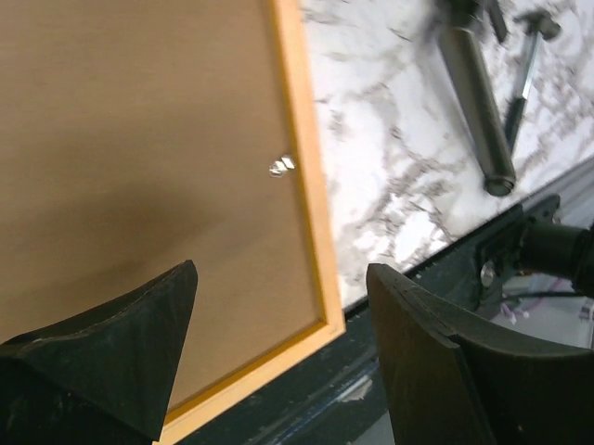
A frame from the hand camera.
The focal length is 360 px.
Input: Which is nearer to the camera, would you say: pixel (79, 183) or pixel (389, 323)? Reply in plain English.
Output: Pixel (389, 323) is closer.
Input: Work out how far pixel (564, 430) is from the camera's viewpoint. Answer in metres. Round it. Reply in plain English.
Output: 0.05 meters, roughly.
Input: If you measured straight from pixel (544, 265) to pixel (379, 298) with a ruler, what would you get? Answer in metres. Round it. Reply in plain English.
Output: That's roughly 0.38 meters.
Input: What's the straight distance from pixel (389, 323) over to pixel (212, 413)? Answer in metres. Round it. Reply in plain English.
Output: About 0.15 meters.
